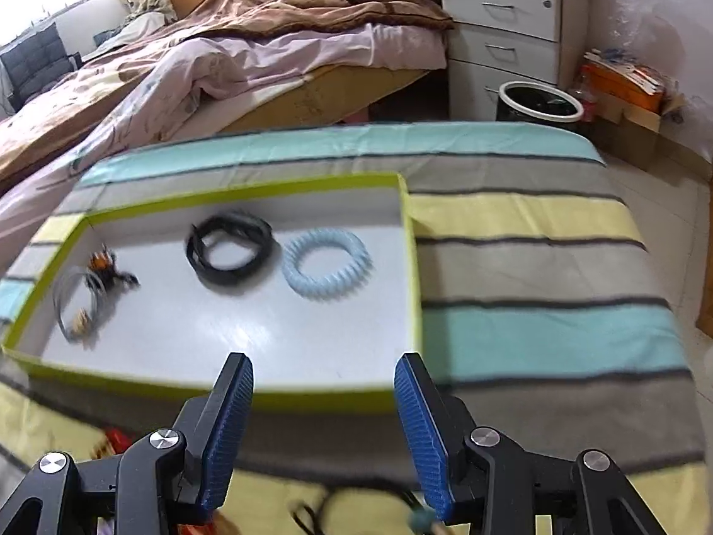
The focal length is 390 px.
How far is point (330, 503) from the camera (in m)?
0.150
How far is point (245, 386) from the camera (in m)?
0.106
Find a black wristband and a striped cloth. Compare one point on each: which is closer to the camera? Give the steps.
Black wristband: at (241, 226), depth ≈ 26.8 cm
Striped cloth: at (549, 320), depth ≈ 18.7 cm
Comparison: 18.7 < 26.8
Answer: striped cloth
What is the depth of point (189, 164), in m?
0.377
